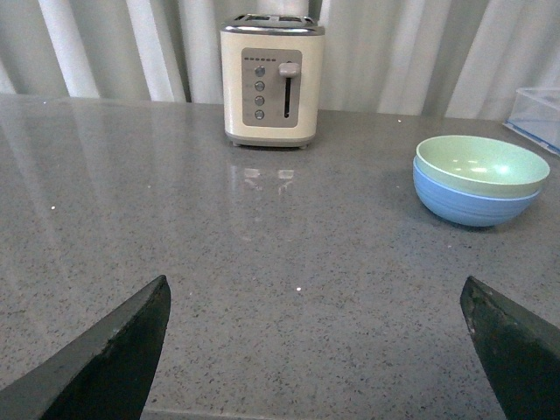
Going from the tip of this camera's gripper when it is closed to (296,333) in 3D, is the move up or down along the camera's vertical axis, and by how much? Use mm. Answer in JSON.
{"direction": "down", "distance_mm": 70}

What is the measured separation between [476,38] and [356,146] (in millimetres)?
344

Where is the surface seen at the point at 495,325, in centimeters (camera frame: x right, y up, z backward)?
(5.4, -2.7, -8.6)

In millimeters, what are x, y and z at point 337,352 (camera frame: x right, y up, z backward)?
(42, -100, -255)

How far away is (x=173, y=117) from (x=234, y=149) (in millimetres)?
208

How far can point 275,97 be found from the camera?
1.684 feet

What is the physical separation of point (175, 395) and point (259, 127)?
40.6 centimetres

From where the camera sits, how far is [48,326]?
26.3 cm

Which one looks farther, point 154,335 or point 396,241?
point 396,241

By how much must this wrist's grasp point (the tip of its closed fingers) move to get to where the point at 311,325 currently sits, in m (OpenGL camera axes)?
(0.016, -0.065, -0.174)

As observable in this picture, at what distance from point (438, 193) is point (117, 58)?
0.728m

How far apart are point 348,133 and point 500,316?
61.5 cm

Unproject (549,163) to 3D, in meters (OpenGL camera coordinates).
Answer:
(0.451, 0.087, -0.579)

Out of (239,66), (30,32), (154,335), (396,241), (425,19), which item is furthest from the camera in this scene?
(30,32)

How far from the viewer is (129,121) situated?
2.212ft

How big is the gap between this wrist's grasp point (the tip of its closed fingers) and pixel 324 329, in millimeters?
185

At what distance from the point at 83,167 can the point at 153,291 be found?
0.484 m

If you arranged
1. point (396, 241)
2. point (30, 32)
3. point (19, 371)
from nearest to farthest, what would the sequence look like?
point (19, 371) < point (396, 241) < point (30, 32)

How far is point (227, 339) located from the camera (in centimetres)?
26.1

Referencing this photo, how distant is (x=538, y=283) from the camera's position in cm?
32.6

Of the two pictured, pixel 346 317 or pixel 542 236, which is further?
pixel 542 236

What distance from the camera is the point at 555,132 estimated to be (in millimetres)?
613

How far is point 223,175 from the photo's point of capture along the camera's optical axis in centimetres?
49.1

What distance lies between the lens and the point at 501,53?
0.692m

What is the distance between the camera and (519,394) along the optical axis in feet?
0.261

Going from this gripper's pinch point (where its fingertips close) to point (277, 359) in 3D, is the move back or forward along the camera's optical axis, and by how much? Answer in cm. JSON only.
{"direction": "forward", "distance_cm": 14.7}
